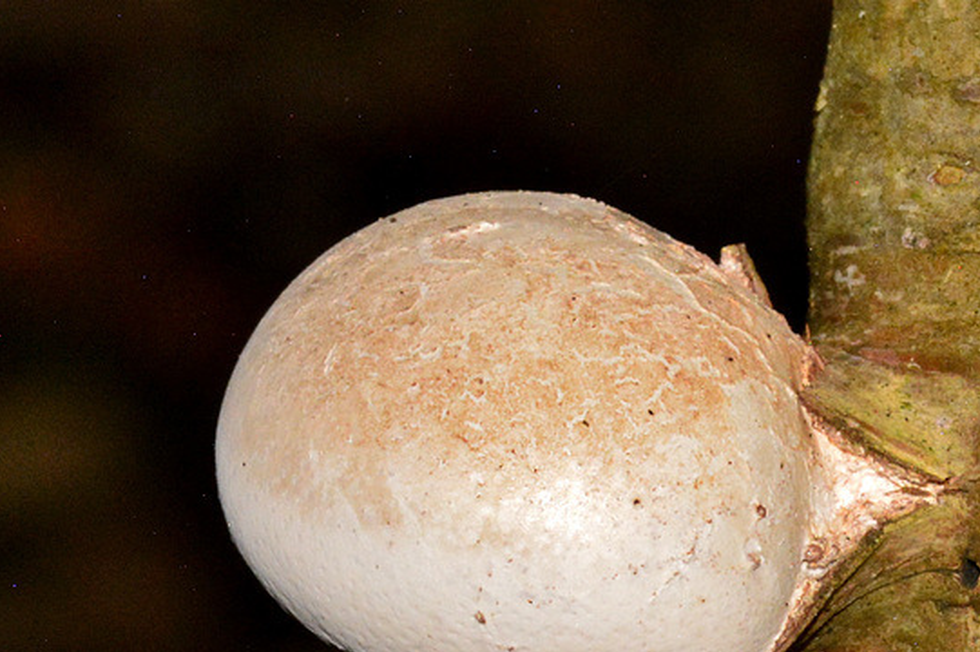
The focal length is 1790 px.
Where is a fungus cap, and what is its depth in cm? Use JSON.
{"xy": [533, 459], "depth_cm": 15.9}
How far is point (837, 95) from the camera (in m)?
0.184
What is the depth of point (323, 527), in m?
0.165
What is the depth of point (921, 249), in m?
0.181
